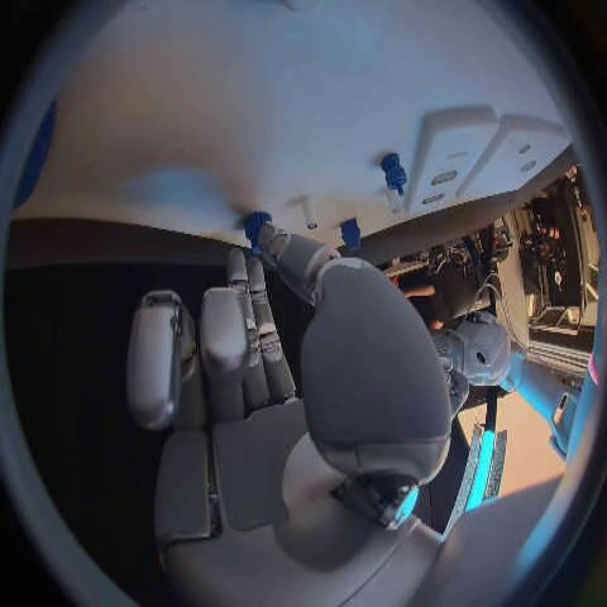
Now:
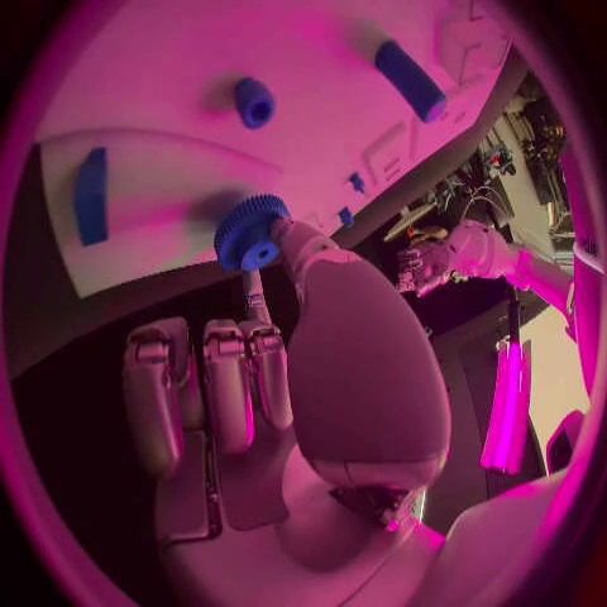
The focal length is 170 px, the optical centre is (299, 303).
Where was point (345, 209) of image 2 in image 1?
[353, 222]
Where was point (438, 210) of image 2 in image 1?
[428, 270]
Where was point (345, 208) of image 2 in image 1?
[353, 220]
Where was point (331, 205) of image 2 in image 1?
[338, 202]
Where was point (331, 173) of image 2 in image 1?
[364, 120]
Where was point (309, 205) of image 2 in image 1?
[301, 175]
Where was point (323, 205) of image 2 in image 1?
[325, 193]
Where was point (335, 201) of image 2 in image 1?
[346, 198]
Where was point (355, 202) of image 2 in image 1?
[369, 220]
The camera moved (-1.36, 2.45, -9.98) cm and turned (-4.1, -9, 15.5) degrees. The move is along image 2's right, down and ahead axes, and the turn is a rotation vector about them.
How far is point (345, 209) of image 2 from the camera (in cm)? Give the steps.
Same point in image 1: (353, 222)
Lens distortion: too large to triangulate
Depth by eye ≈ 24.9 cm
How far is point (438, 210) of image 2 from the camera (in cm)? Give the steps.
Same point in image 1: (428, 270)
Lens distortion: too large to triangulate
Depth by eye ≈ 108.6 cm
